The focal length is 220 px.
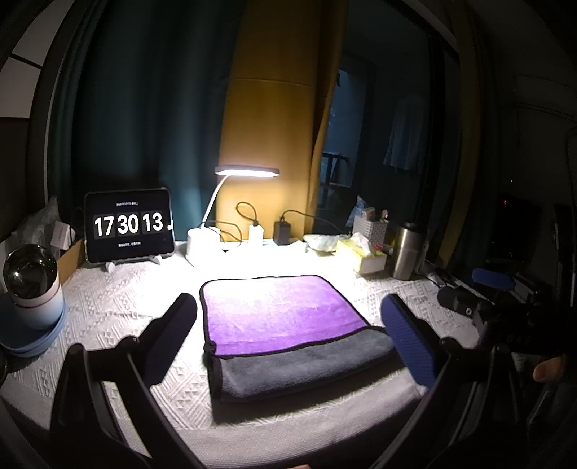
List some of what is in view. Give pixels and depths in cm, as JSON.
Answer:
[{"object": "table", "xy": [119, 310], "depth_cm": 30.1}, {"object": "lit desk lamp", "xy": [247, 171], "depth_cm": 42.0}, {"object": "towel", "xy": [285, 325], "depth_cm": 37.1}]

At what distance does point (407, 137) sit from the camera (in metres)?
1.587

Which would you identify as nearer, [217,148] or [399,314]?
[399,314]

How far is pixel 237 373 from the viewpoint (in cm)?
24.8

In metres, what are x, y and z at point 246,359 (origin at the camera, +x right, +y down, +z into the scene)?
(-0.059, 0.182, 0.277)

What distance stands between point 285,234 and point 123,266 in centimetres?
46.5

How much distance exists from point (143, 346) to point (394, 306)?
11.5 cm

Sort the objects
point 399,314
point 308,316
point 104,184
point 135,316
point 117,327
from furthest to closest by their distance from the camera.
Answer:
point 104,184 → point 308,316 → point 135,316 → point 117,327 → point 399,314

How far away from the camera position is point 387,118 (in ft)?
5.533

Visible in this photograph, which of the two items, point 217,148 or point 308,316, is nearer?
point 308,316

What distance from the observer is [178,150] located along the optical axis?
0.513 meters

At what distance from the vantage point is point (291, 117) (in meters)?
0.546

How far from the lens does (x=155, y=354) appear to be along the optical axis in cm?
6.6

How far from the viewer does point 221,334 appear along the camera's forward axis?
323 mm

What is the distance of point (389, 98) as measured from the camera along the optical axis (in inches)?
57.90

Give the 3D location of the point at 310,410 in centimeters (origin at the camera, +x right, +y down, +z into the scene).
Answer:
(2.9, 22.8, 21.5)

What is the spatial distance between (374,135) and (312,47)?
65.33 inches

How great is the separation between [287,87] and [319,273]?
0.517 metres
